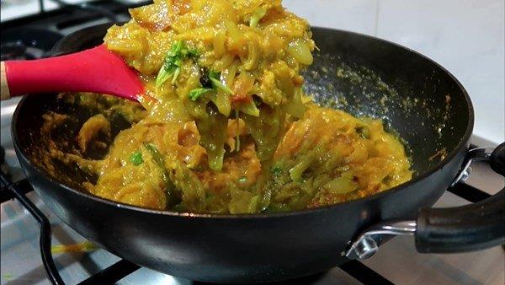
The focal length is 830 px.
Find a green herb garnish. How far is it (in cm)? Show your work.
Location: (174, 62)
Edge pixels: (156, 86), (187, 46)
Apparent span = √((187 - 156)² + (86 - 46)²) = 51 px
Physical span ≈ 3.0 cm
Distance from the camera = focal length × physical span / apparent span = 830 × 3.0 / 51 = 48.8 cm
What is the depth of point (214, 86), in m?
0.495
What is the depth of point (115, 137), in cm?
63.9
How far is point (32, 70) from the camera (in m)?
0.482
